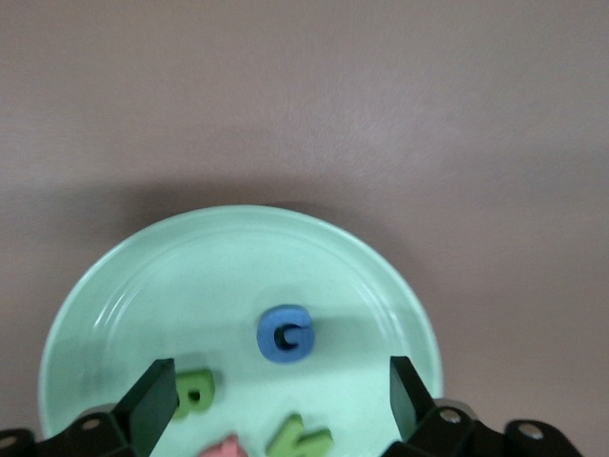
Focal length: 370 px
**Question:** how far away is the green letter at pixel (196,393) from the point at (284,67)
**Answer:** approx. 181 mm

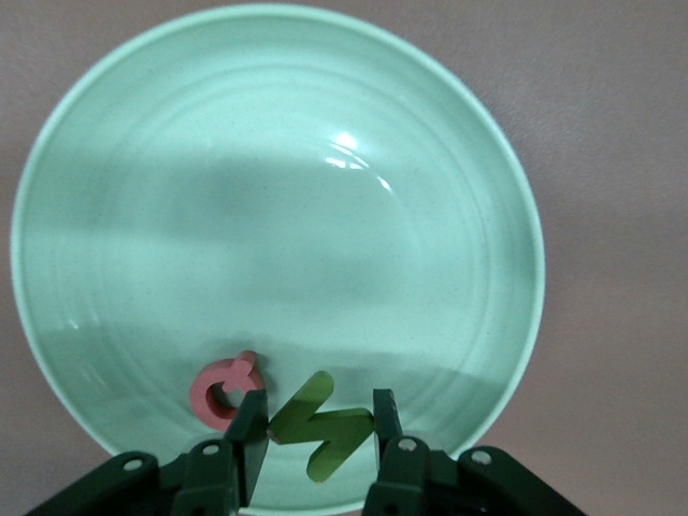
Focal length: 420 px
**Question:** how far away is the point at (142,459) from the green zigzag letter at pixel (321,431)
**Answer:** approx. 58 mm

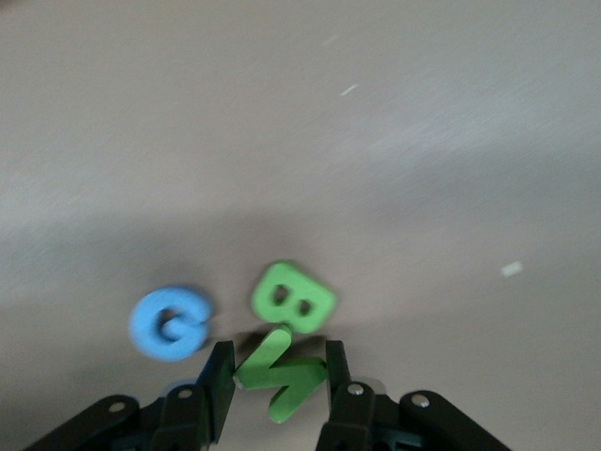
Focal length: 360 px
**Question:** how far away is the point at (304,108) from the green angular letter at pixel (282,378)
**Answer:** approx. 115 mm

